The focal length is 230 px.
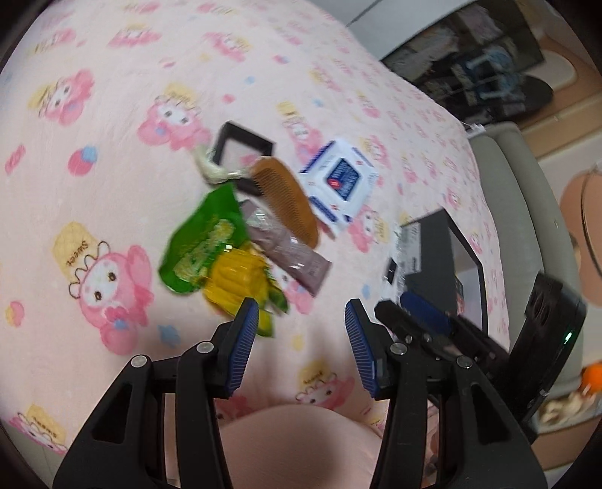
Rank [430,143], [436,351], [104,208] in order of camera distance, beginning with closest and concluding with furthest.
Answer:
[436,351] → [104,208] → [430,143]

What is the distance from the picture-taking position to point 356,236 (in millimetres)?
322

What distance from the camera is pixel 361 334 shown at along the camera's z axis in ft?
0.29

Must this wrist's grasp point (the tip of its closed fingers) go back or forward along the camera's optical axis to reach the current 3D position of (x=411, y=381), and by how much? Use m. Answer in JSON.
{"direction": "back", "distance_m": 0.072}

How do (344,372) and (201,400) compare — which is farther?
(344,372)

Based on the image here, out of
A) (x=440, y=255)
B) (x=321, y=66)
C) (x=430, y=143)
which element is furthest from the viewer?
(x=430, y=143)

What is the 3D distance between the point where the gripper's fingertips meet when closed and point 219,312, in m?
0.09

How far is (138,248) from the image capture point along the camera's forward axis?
0.15 metres

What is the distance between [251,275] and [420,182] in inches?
22.20

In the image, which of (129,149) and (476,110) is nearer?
(129,149)

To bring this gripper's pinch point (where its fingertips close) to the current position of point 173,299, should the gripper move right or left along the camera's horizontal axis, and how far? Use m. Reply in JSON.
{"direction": "left", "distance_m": 0.102}

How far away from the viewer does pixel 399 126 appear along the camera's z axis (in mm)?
598

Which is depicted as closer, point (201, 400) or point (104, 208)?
point (201, 400)

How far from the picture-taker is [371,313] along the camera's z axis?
29.8 centimetres

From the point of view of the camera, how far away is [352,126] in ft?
1.34

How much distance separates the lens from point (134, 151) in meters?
0.16

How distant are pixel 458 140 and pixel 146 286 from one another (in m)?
1.38

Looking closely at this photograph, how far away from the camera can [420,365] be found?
0.07m

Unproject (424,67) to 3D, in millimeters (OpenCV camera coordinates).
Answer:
(1022, -1456, 1261)

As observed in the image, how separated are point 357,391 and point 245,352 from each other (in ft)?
0.85

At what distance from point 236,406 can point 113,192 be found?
0.22m

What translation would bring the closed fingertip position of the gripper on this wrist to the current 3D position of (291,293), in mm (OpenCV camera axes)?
(-9, 18, 117)

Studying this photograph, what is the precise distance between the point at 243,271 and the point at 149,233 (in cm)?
8.6

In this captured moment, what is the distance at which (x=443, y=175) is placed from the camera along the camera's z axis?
700 mm

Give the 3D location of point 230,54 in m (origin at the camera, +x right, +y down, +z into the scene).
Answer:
(-0.112, -0.307, 0.265)

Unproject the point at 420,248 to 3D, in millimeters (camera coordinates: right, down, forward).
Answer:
(208, 5, 359)

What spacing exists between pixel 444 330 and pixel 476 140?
4.991ft
